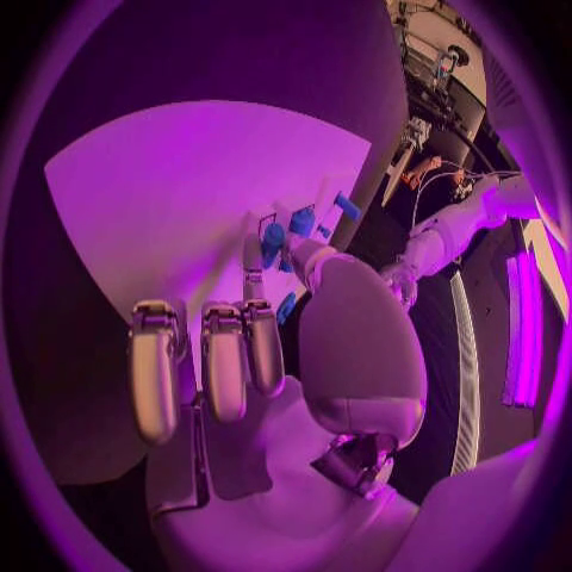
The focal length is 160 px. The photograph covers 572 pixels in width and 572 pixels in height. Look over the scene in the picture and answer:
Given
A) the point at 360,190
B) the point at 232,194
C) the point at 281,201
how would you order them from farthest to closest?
the point at 360,190 → the point at 281,201 → the point at 232,194

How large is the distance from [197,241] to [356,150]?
0.853 feet

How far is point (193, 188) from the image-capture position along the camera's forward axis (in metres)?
0.079

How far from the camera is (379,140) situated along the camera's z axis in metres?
0.260

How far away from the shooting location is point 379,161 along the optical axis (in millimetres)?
352

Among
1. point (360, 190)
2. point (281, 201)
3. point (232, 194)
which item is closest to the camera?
point (232, 194)

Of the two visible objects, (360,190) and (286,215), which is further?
(360,190)

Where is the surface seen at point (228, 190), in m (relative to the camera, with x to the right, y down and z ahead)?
(-0.037, -0.052, 0.099)

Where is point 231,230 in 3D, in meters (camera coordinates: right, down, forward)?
(-0.041, -0.035, 0.123)

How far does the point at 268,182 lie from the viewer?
123 mm

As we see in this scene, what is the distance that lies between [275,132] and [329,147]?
0.090 meters

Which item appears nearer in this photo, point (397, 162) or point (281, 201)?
point (281, 201)

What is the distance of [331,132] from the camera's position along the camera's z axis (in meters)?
0.141

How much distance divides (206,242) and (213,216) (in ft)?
0.056

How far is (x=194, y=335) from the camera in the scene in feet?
0.510

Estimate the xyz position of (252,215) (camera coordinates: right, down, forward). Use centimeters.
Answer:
(-2.5, -4.5, 12.4)

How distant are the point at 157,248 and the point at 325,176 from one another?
19.4 centimetres

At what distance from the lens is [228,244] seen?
0.128m

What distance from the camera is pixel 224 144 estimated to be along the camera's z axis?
3.04 inches

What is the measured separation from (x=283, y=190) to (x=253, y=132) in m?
0.059

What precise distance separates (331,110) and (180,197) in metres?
0.152

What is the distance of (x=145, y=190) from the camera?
0.188 ft

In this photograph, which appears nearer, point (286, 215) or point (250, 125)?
point (250, 125)
